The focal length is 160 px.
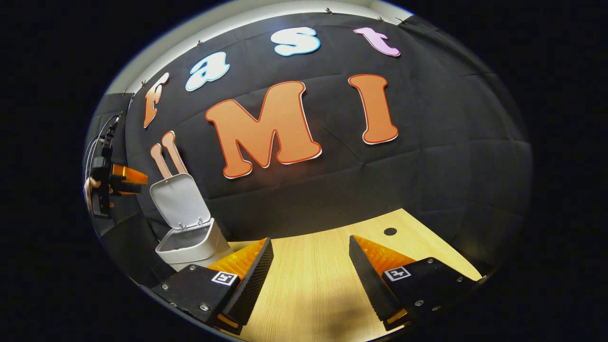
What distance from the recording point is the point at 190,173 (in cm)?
48.7

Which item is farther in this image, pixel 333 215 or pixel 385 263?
pixel 333 215

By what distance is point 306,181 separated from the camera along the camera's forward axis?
49.9 cm

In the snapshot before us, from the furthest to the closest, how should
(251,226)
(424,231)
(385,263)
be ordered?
(251,226), (424,231), (385,263)

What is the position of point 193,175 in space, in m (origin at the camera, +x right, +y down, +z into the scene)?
(-0.442, 0.003, 0.490)

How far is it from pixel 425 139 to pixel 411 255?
1.603 ft

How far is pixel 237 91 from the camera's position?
0.423 m

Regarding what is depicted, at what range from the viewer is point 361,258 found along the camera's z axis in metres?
0.098

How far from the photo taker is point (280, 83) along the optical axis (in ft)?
1.354

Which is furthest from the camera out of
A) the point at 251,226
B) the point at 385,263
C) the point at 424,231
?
the point at 251,226

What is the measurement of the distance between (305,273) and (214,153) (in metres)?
0.541

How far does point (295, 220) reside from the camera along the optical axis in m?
0.551

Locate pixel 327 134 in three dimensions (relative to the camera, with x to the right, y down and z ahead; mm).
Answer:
(72, -144, 455)

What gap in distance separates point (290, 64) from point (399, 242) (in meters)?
0.780

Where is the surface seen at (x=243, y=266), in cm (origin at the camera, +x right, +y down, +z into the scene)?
(-4.4, 7.4, 8.5)

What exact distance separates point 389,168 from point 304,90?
1.387ft

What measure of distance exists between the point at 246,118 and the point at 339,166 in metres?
0.350

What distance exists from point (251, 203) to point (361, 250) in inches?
19.03

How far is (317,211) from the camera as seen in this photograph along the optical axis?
540 mm

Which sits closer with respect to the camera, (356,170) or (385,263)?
(385,263)

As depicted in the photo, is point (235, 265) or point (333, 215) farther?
point (333, 215)

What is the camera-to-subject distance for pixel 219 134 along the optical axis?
44.7cm

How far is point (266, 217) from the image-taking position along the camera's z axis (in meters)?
0.542
